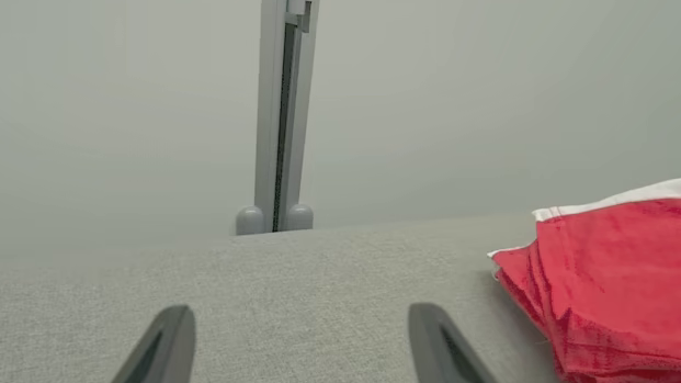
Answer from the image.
pixel (645, 94) camera distance:
925 millimetres
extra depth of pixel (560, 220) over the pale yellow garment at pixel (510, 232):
no pale yellow garment in view
